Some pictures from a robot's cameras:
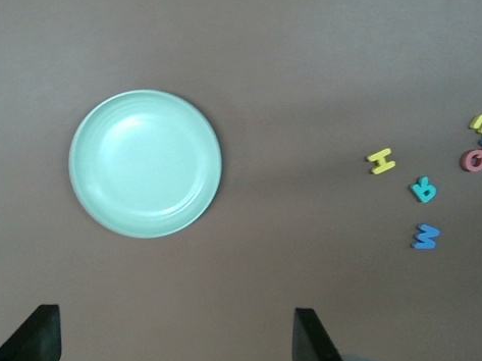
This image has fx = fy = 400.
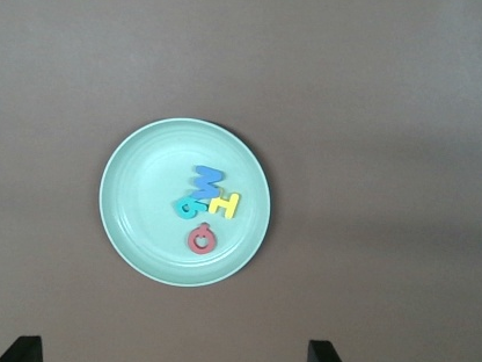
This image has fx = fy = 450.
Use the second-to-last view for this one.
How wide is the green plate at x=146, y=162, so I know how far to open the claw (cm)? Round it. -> Around 20cm
